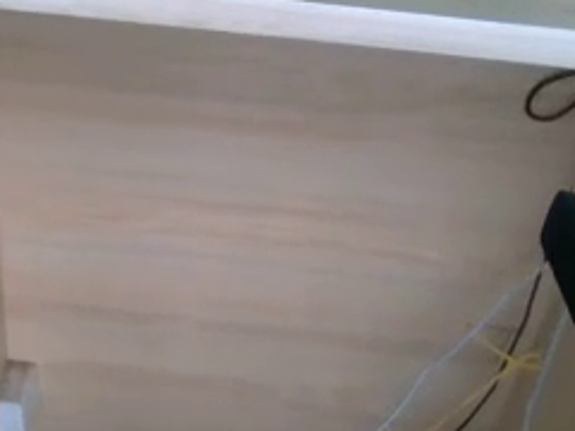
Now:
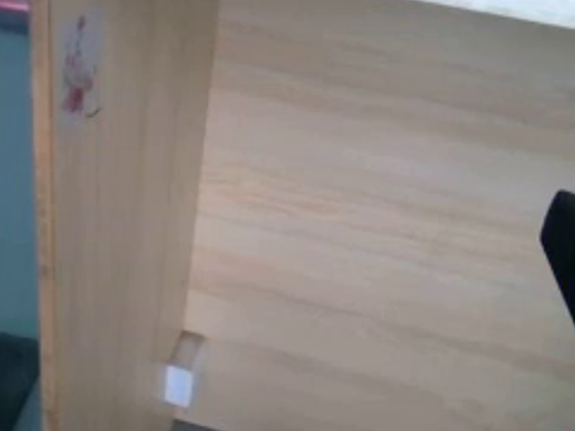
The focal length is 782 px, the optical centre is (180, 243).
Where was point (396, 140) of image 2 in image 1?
[188, 141]
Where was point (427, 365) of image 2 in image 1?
[257, 358]
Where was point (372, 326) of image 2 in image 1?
[197, 329]
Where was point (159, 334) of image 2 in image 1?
out of view
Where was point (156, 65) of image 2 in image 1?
out of view
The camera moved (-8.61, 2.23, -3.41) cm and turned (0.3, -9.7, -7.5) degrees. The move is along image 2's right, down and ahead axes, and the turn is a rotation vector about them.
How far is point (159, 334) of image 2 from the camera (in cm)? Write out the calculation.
Same point in image 1: out of view, so can't triangulate
Depth by eye: about 107.9 cm
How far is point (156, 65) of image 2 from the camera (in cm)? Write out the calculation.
Same point in image 1: out of view, so can't triangulate
Depth by eye: about 75.4 cm
